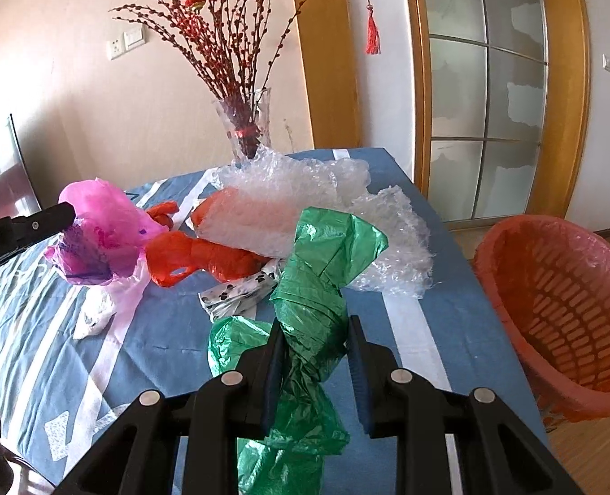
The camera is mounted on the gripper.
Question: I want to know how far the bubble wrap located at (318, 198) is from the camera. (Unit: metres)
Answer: approx. 0.241m

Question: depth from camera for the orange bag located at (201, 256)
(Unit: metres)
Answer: approx. 0.224m

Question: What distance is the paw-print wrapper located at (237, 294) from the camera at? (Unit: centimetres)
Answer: approx. 22.0cm

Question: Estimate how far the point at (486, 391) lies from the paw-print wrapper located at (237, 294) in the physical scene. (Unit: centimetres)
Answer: approx. 19.3cm

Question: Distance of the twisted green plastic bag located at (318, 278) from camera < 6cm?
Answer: no

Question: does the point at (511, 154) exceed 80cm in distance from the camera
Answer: yes

